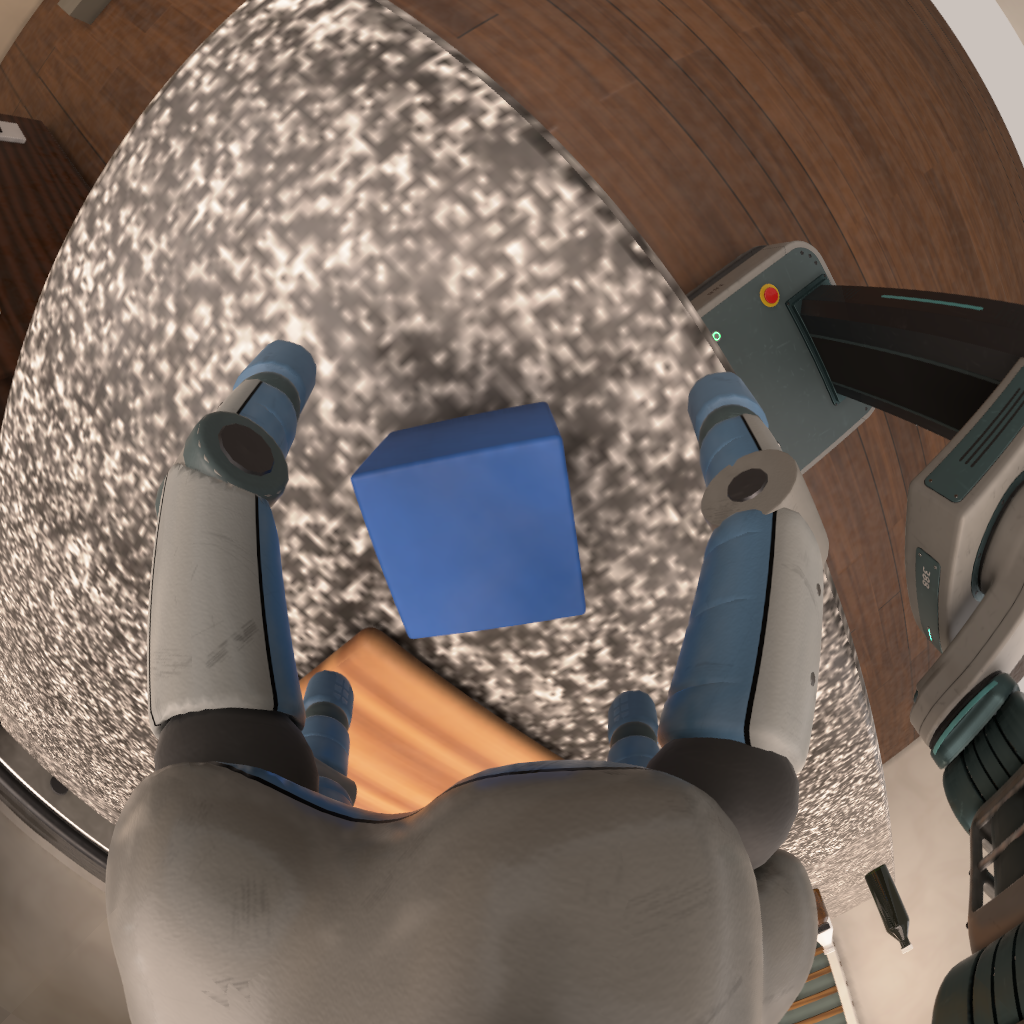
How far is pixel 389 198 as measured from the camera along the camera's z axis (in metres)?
0.15

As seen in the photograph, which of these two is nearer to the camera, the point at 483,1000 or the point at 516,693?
the point at 483,1000

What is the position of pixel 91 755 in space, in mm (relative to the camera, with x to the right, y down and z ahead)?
(-569, 330, 358)

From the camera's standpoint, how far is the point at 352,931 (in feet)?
0.07

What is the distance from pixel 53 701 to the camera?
1.025ft

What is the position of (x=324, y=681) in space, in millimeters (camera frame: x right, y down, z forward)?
(-78, 70, 168)

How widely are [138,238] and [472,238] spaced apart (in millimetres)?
175

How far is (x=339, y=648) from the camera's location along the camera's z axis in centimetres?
23.6

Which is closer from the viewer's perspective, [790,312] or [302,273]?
[302,273]

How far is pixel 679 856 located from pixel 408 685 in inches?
9.10

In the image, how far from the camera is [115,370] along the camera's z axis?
0.560 ft

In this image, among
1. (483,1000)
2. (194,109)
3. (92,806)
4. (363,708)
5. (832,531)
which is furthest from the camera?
(832,531)

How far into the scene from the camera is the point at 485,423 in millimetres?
168

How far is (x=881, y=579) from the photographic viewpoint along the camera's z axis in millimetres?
1336

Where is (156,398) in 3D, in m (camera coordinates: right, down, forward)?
(-0.184, -0.059, 0.179)

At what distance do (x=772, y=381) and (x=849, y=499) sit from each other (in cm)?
71.9

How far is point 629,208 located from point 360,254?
0.99 m

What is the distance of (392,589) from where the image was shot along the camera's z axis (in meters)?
0.16

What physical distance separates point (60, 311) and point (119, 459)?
4.06 inches

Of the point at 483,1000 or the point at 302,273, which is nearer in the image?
the point at 483,1000

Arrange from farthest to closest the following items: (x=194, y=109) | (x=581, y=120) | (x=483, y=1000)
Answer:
(x=581, y=120)
(x=194, y=109)
(x=483, y=1000)

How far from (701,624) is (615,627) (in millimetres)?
185

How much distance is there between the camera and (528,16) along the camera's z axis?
2.070 ft
